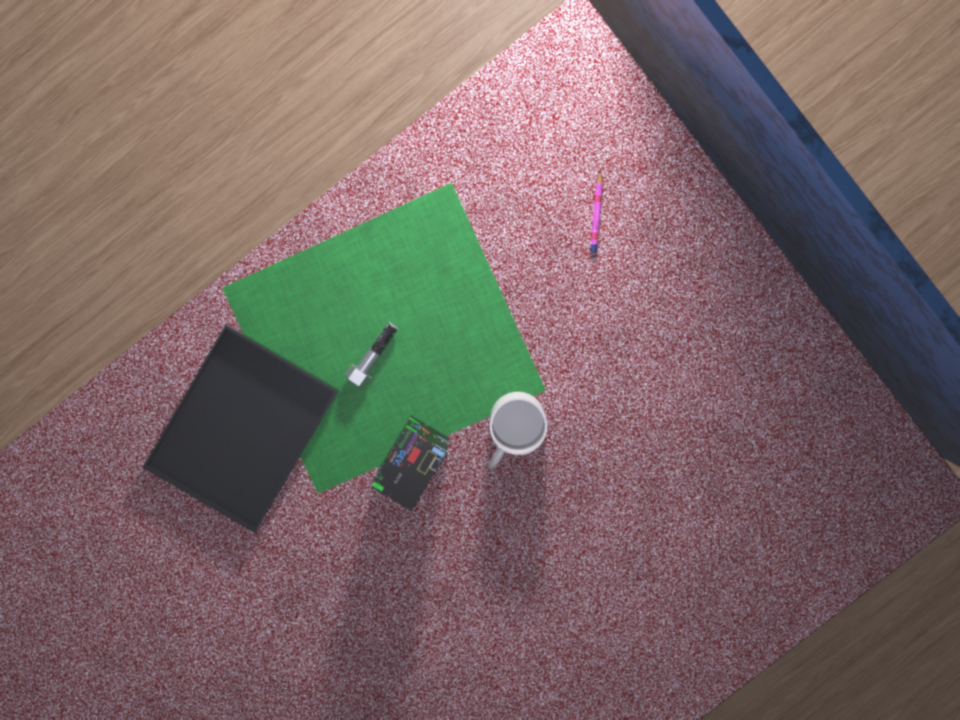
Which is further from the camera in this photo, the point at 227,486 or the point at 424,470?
the point at 227,486

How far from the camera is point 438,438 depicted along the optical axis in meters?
2.691

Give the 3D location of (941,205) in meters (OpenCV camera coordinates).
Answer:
(0.809, -0.271, 3.383)

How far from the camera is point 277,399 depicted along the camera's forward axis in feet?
9.062

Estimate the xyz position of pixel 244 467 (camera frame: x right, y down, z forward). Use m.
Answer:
(-0.338, 0.154, 2.770)

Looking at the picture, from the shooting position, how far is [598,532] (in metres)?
2.777

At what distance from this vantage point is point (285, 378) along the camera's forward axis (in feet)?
9.054

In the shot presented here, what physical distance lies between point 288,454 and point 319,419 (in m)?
0.074

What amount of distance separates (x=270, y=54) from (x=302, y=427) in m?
0.881

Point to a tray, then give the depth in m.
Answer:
(240,428), 2.766 m

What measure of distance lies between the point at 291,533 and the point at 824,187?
0.949 metres

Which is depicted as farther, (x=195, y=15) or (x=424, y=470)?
(x=195, y=15)

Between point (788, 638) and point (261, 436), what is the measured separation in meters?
0.814

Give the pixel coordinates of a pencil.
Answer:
[596, 214]

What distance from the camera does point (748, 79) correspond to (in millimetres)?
2249

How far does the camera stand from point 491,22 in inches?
132.42

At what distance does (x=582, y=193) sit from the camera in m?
2.740

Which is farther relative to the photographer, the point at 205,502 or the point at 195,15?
the point at 195,15

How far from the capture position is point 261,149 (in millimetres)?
3383
